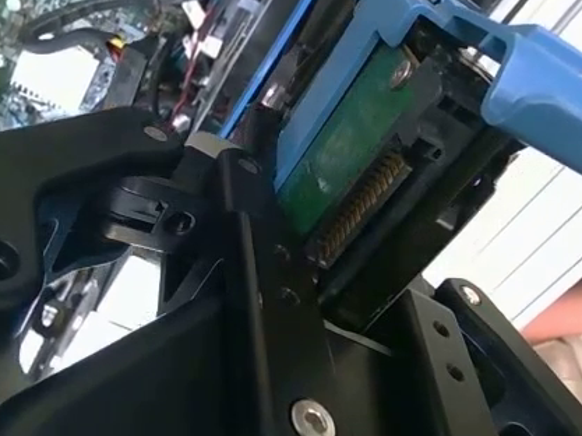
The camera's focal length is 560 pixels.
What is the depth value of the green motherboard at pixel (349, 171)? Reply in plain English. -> The distance from the camera to the green motherboard at pixel (349, 171) comes out to 104 mm.
